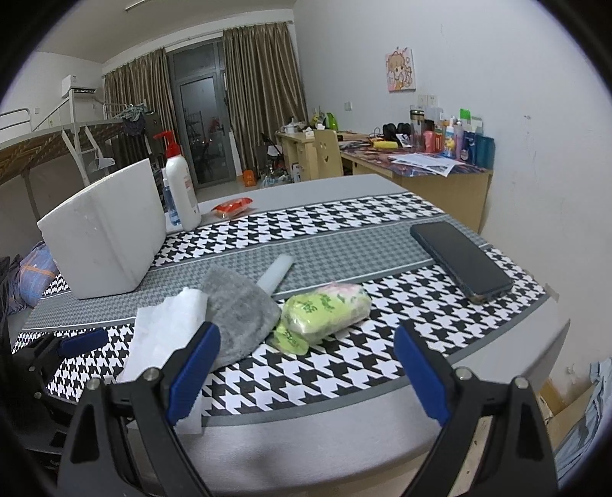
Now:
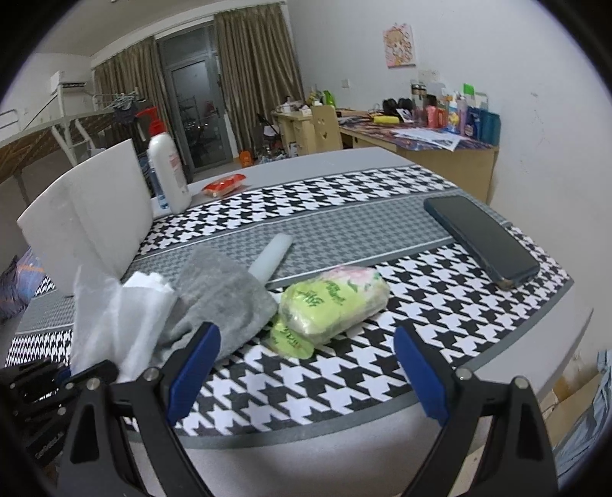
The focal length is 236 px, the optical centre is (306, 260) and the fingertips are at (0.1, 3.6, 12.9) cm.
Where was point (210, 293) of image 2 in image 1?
[228, 305]
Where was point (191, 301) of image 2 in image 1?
[212, 313]
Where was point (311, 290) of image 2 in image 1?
[308, 300]
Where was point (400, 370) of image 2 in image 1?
[378, 365]
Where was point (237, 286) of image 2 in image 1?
[249, 298]
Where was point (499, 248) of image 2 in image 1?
[474, 268]
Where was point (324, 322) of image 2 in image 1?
[317, 324]
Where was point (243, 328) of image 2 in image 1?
[258, 331]
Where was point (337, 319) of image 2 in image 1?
[327, 323]
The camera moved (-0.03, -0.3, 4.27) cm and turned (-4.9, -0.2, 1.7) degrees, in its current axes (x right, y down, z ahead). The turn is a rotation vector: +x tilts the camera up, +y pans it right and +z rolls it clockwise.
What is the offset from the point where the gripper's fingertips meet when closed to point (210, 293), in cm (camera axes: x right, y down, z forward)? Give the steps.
In image 1: (228, 305)
Lens distortion: too large to triangulate
Depth ≈ 15.4 cm
Right of the camera ≈ -6.7 cm
Down from the camera ≈ 2.3 cm
Offset = (right, down, depth) − fingertips = (-6.7, 2.3, 15.4) − (0.1, 3.6, 12.9) = (-6.8, -1.3, 2.5) cm
Between the fingers? no
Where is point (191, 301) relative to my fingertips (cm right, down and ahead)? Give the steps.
In image 1: (212, 313)
Lens distortion: too large to triangulate
Depth ≈ 15.0 cm
Right of the camera ≈ -8.1 cm
Down from the camera ≈ 2.9 cm
Offset = (right, down, depth) − fingertips = (-8.1, 2.9, 15.0) − (0.1, 3.6, 12.9) = (-8.2, -0.7, 2.1) cm
Between the fingers? no
